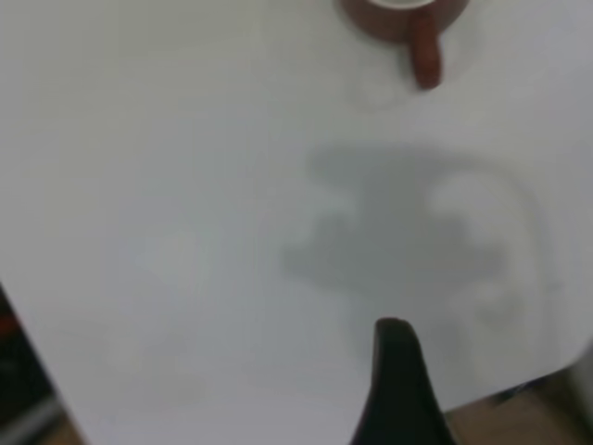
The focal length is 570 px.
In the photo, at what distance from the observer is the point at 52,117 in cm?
46.4

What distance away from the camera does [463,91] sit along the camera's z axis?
411mm

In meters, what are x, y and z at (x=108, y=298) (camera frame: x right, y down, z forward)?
(-0.161, 0.058, 0.475)

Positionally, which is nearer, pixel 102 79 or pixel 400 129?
pixel 400 129

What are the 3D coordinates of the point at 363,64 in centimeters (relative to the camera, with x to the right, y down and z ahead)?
(4.5, -12.2, 42.1)

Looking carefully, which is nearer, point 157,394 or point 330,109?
point 330,109

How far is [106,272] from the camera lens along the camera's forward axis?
1.550 feet

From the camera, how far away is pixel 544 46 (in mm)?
400

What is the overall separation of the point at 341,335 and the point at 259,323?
6.6cm

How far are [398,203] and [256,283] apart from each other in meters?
0.129

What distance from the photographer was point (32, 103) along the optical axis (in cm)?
46.5

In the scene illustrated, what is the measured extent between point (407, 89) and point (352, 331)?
33.0 centimetres

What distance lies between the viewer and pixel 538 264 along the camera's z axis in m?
0.415

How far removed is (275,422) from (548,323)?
0.225 m

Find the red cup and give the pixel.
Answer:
(408,13)

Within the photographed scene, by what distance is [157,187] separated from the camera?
457 millimetres

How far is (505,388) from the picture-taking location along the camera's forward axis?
42.9cm
